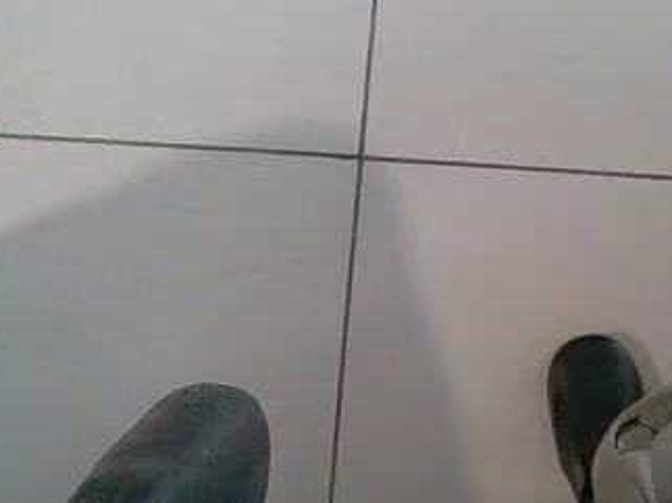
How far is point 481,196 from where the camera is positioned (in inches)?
23.54

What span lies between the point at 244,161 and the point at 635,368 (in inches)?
12.49

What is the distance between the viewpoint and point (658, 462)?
0.245 meters

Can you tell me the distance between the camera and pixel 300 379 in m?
0.609

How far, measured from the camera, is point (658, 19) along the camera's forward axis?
1.898 feet

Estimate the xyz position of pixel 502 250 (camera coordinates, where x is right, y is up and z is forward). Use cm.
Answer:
(11.8, 0.1, 59.0)

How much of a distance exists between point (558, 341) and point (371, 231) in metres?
0.155

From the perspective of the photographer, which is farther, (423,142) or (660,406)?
(423,142)

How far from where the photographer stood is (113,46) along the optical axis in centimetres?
66.0

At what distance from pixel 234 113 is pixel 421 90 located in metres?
0.138

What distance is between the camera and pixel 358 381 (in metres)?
0.602

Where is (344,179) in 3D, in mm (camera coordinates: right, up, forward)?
(7, 51, 616)

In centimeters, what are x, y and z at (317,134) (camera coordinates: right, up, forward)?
(-1.2, 8.4, 62.8)

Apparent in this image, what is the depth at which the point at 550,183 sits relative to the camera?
59.0cm

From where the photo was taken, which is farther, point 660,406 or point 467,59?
point 467,59

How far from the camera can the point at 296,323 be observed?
0.611 metres

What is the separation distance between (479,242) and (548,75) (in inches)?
5.03

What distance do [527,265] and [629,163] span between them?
0.349 feet

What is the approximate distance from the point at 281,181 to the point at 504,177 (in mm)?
160

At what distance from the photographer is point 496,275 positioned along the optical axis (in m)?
0.589
